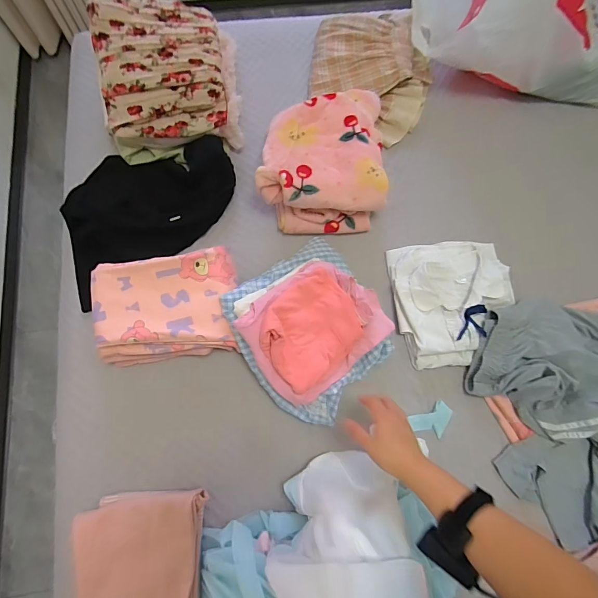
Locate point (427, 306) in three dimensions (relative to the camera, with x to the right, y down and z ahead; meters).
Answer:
(0.260, 0.015, 0.718)

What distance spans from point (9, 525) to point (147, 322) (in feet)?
3.203

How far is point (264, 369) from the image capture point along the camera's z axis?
25.19 inches

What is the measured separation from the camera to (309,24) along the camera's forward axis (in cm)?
94.6

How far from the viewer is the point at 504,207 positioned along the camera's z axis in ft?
3.428

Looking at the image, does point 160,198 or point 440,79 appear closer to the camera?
point 160,198

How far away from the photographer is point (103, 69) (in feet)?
2.408

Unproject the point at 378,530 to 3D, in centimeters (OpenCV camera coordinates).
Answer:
(10.1, 29.5, 45.4)

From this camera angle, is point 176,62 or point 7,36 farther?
point 7,36

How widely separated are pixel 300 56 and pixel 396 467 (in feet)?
3.170

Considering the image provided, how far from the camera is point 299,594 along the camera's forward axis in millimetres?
367

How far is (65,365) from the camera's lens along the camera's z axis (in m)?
0.714

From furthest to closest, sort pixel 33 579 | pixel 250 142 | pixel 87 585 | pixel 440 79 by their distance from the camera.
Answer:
pixel 33 579
pixel 440 79
pixel 250 142
pixel 87 585

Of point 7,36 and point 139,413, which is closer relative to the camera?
point 139,413

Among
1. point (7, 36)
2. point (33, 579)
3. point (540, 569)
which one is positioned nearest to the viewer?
point (540, 569)

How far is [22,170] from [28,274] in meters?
0.435

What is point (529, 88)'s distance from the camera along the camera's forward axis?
839 millimetres

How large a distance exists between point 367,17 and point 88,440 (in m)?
1.138

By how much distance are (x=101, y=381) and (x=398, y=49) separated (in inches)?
39.05

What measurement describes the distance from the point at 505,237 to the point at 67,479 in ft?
4.009

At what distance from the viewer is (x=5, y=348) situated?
1.178 metres

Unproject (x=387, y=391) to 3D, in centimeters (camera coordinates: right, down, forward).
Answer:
(18.2, 19.1, 73.5)

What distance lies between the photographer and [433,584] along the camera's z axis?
1.974ft
